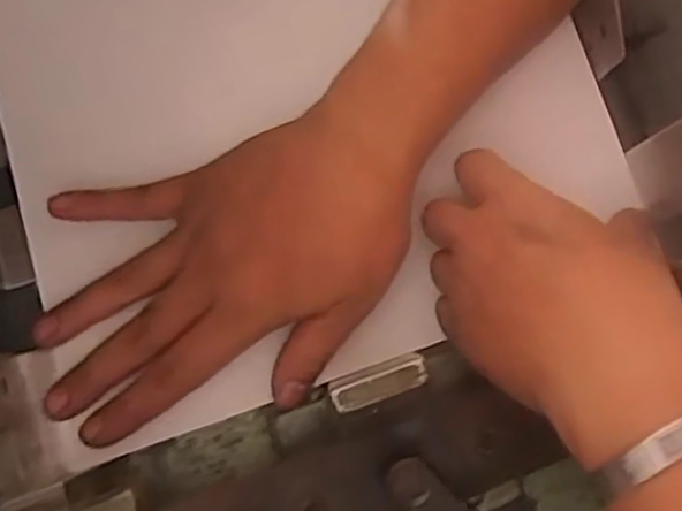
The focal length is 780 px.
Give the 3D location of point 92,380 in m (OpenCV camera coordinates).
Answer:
(-0.108, 0.052, 0.388)

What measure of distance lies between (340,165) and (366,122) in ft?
0.074

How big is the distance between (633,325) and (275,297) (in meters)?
0.156

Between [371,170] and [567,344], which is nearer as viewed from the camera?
[567,344]

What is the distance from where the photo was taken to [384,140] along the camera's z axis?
0.353 m

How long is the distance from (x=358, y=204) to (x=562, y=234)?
9.3 cm

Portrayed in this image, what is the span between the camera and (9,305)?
41.2cm

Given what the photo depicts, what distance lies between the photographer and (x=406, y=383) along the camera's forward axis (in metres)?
0.324

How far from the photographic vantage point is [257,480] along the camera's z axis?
0.361 m

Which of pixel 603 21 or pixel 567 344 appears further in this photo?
pixel 603 21

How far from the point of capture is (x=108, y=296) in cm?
39.2

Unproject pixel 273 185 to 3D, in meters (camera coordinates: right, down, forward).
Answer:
(-0.028, -0.033, 0.359)

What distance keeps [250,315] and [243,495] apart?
73 mm

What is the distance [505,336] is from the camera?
0.319 metres

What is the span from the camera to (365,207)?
1.177ft

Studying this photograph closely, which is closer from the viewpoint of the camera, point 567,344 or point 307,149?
point 567,344

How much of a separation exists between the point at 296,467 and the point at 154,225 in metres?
0.132

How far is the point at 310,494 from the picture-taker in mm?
358

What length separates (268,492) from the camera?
0.359m

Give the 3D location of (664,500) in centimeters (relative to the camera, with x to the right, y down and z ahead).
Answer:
(10.7, 7.9, 26.2)

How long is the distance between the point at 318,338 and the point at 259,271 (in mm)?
47
